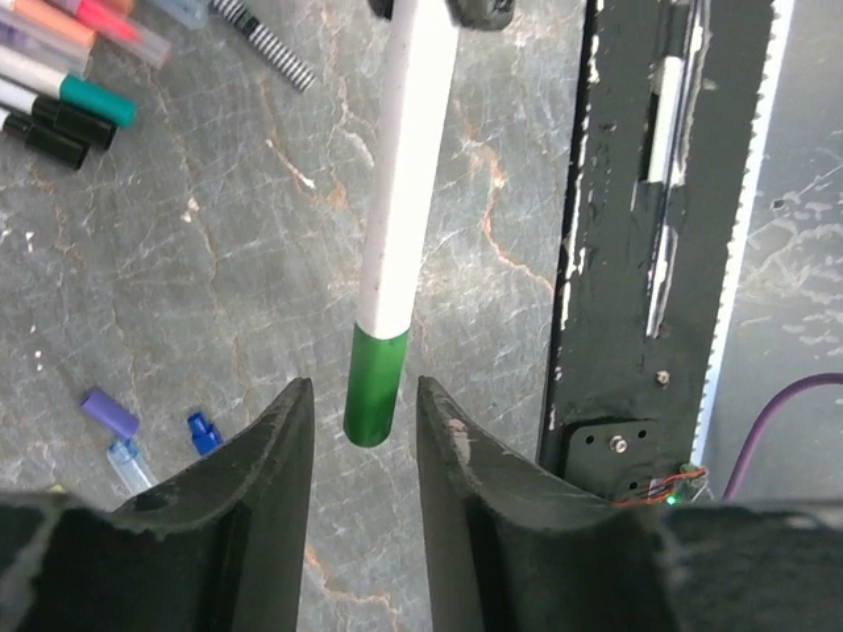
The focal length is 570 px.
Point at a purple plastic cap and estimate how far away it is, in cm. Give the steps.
Pixel: (100, 407)
Endpoints: (84, 394), (135, 432)
Span in pixels = sqrt((135 - 84)^2 + (432 - 394)^2) = 64 px
Real span ≈ 3.3 cm
Distance from the camera = focal length * real span / span in pixels = 570 * 3.3 / 64 = 29.4 cm
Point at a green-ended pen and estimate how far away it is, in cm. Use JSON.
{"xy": [422, 45], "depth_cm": 10.4}
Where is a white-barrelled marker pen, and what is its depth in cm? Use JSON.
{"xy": [46, 141], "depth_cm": 25.4}
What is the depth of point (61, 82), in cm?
25.0
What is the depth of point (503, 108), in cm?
30.9
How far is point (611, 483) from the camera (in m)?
0.39
